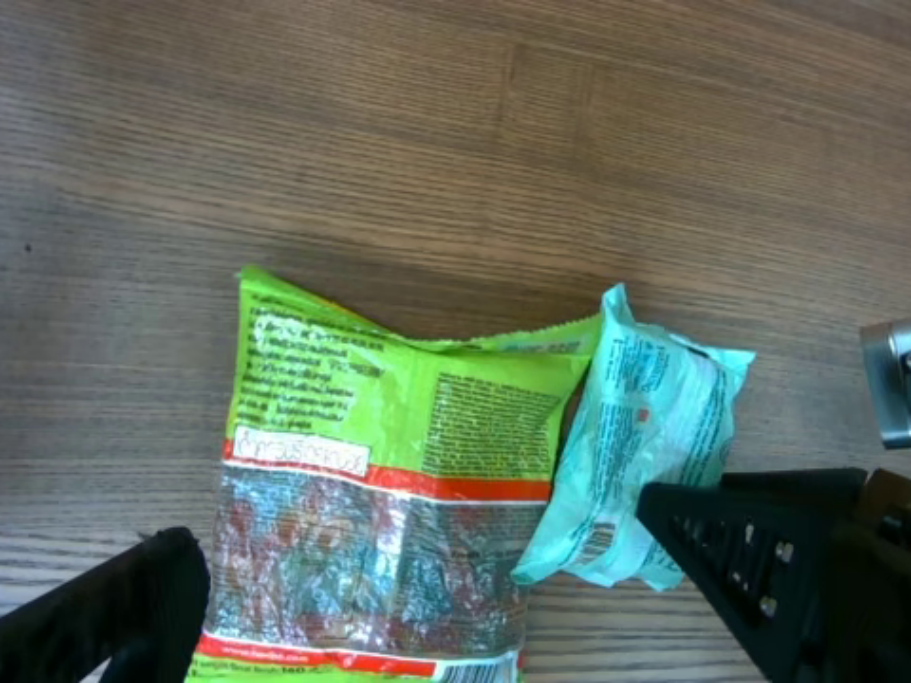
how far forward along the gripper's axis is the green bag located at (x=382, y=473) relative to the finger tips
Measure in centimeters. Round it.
About 11 centimeters, forward only.
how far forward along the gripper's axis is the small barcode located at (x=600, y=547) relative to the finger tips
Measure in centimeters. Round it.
About 11 centimeters, forward only.
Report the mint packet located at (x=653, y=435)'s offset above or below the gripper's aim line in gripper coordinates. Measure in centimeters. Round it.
Shift 7 centimeters down.
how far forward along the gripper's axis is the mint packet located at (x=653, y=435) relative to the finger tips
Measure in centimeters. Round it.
About 14 centimeters, forward only.
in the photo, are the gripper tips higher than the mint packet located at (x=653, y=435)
No.
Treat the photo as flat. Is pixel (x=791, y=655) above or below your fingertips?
In the photo, pixel (x=791, y=655) is below the fingertips.
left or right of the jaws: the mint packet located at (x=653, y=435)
That's right.
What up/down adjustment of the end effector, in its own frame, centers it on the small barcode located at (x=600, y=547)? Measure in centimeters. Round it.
The gripper should go 11 centimeters down.
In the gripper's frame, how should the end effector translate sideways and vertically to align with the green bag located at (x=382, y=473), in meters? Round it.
You'd move 0.05 meters left and 0.07 meters down.
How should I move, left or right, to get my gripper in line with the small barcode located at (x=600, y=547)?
Hmm, right.
